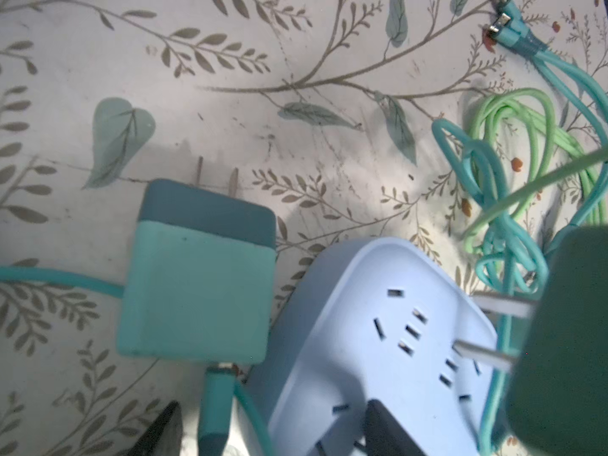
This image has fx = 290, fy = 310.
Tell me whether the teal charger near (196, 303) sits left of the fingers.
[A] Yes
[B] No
A
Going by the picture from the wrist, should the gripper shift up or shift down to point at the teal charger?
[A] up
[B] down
A
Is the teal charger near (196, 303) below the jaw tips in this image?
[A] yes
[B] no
B
